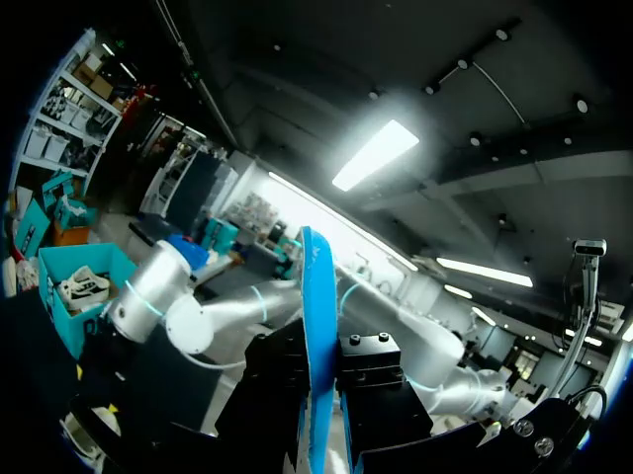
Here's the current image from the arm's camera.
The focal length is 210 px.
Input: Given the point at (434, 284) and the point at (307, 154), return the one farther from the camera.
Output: point at (434, 284)
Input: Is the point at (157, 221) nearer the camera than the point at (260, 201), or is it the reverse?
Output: point at (157, 221)
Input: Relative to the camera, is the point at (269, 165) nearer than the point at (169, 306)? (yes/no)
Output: No.
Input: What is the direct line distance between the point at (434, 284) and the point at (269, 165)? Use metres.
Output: 5.55
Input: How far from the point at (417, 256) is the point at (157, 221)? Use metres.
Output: 5.48
